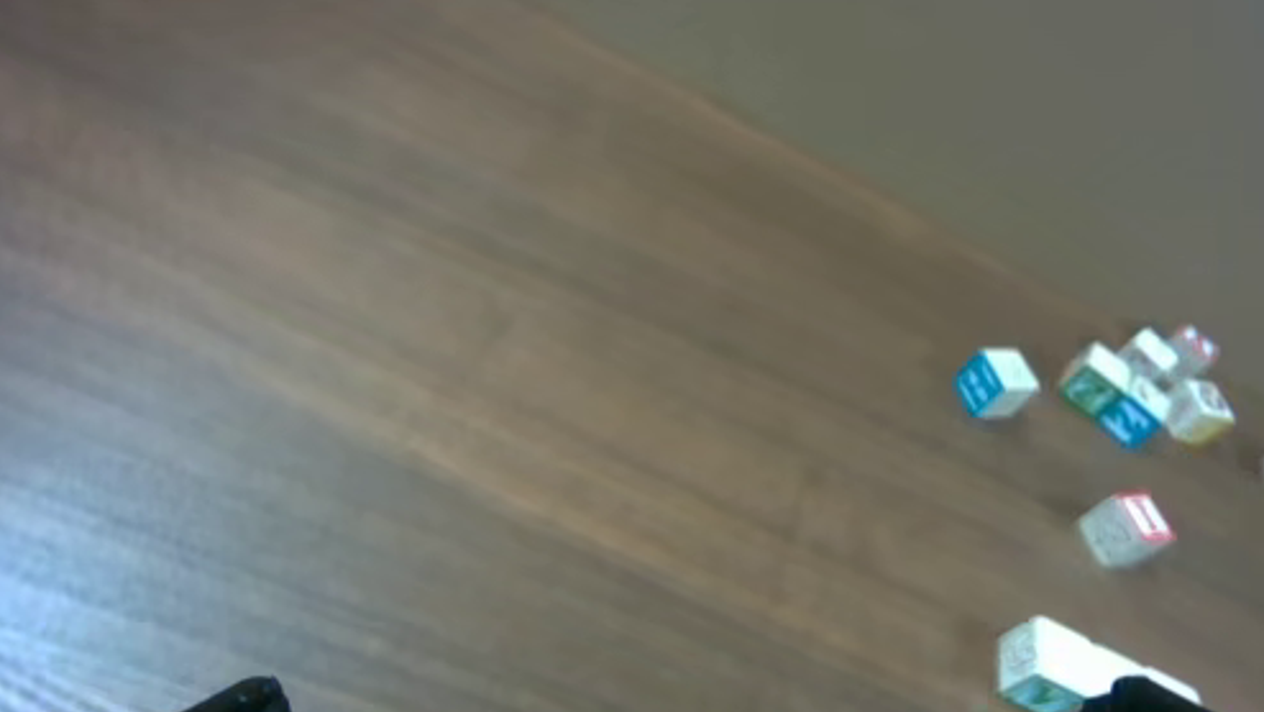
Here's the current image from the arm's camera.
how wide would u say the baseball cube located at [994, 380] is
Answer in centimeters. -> 4.2
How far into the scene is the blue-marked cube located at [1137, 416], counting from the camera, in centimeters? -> 53.3
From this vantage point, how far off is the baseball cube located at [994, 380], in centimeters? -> 48.6
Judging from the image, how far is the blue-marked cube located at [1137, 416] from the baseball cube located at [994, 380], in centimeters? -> 12.1
